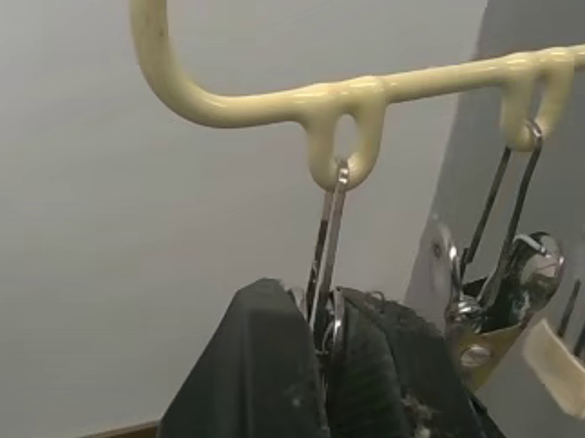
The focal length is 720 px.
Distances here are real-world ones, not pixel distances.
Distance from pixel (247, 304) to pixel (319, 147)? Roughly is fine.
Around 1 inch, point to point.

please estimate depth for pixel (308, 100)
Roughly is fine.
Maybe 4 inches.

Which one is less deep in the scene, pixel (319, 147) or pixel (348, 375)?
pixel (348, 375)

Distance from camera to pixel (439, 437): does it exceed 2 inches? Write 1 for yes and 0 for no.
1

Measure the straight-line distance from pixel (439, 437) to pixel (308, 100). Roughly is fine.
Approximately 2 inches.

